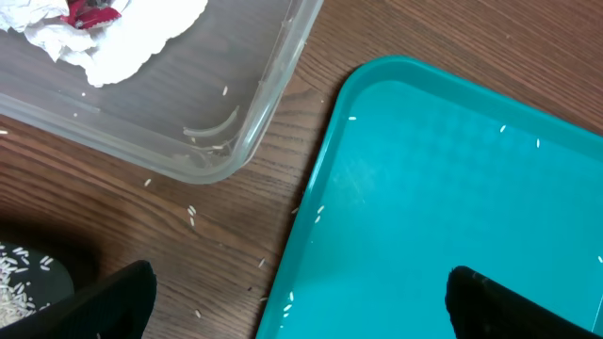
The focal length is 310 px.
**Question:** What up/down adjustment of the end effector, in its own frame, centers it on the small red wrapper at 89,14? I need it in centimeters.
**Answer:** up by 7.6

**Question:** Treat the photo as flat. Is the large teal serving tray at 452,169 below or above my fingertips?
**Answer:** above

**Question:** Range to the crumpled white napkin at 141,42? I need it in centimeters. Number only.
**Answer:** 19.7

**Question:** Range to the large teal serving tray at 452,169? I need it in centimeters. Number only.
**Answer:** 25.0

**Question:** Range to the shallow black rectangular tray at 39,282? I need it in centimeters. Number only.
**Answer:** 19.9

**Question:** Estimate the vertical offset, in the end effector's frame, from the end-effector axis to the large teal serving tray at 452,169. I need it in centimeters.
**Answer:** down by 3.7

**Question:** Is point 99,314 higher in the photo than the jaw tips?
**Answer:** no

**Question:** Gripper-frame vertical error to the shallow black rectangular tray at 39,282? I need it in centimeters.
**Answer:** down by 8.1

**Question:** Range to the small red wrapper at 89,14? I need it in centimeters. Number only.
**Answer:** 18.2

